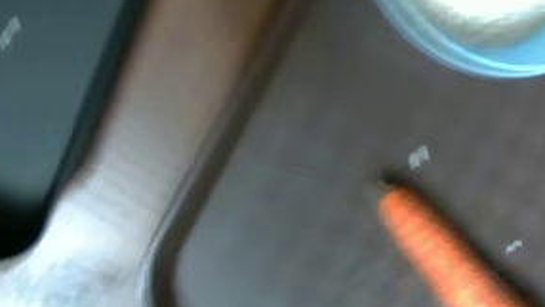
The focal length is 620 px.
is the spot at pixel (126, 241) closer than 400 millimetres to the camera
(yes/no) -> Yes
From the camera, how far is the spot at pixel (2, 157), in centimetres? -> 26.3 centimetres
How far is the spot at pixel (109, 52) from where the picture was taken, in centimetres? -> 26.0 centimetres
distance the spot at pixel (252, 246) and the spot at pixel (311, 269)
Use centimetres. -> 2.9 centimetres
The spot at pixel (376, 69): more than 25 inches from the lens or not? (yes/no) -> No
